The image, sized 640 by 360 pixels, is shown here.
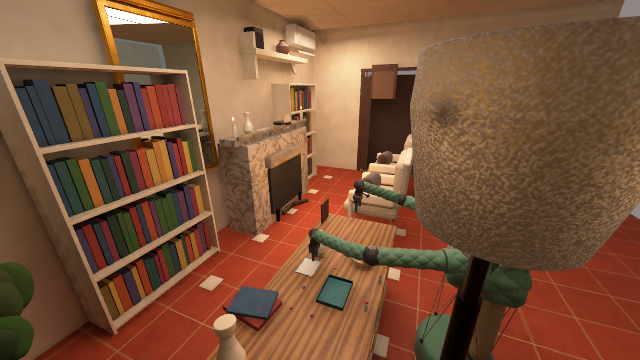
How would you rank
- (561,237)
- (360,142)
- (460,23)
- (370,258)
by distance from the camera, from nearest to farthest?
(561,237), (370,258), (460,23), (360,142)

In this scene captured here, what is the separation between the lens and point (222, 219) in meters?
3.693

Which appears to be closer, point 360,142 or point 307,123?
point 307,123

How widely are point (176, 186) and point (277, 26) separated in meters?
3.354

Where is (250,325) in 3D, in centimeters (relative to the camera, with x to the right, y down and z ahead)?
(-39.6, 82.8, 139.0)

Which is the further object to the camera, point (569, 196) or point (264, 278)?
point (264, 278)

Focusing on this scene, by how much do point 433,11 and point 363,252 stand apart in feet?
15.408

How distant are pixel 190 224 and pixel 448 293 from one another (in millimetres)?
2853

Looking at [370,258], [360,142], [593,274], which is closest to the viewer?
[370,258]

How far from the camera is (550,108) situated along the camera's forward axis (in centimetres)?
41.6

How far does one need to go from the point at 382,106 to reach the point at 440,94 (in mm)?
5583

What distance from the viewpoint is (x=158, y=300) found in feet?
8.101

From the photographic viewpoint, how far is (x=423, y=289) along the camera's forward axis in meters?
2.579

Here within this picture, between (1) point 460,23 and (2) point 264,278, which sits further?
(1) point 460,23

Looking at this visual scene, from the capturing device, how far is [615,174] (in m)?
0.433

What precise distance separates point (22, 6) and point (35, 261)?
182.5 cm

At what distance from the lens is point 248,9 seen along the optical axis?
11.888 ft

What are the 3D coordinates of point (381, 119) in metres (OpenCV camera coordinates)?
(1.482, -1.458, 5.884)

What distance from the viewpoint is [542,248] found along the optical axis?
1.748ft

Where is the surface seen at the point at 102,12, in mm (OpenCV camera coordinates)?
(-1743, -1342, 1956)

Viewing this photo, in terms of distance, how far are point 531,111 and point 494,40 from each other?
0.145 m

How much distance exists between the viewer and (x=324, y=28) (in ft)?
17.774

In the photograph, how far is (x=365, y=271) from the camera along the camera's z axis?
181.8 cm
